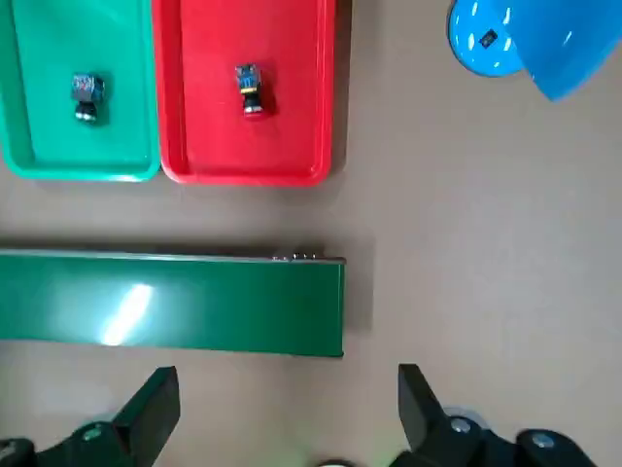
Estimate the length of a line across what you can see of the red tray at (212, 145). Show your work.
True size ≈ 25.9 cm
Edges: (158, 92), (332, 92)
Size in pixels = 332 - 158 = 174 px
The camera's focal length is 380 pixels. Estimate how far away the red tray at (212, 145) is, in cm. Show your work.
Distance from the camera = focal length * true size / size in pixels = 380 * 25.9 / 174 = 56.6 cm
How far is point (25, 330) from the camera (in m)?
0.619
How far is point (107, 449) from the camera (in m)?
0.090
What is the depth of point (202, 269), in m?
0.573
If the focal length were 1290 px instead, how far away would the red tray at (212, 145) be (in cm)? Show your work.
Distance from the camera = focal length * true size / size in pixels = 1290 * 25.9 / 174 = 192.0 cm
